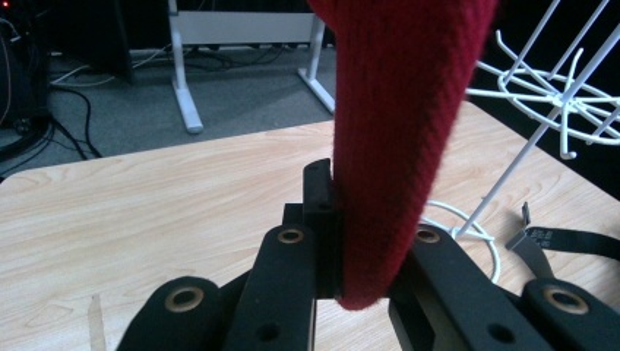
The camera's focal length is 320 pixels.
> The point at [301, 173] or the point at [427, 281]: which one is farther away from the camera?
point at [301, 173]
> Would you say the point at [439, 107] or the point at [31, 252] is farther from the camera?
point at [31, 252]
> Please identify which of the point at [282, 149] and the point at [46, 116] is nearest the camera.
point at [282, 149]
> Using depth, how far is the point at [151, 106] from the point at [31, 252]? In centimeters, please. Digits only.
137.3
